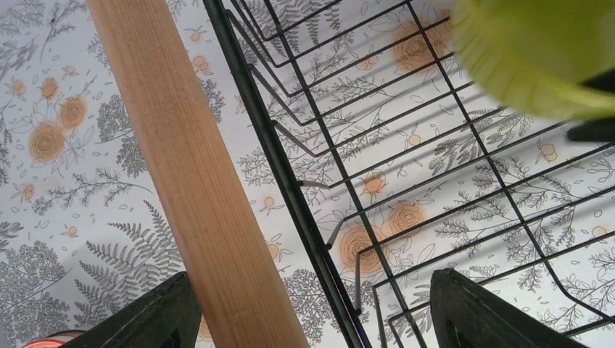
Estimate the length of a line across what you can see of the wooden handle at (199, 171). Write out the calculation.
Physical span ~ 2.1 cm
Endpoints: (156, 189), (230, 160)
Apparent span = sqrt((230 - 156)**2 + (189 - 160)**2) = 79 px
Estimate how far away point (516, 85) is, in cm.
12.4
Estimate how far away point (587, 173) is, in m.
0.233
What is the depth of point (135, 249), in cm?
28.9
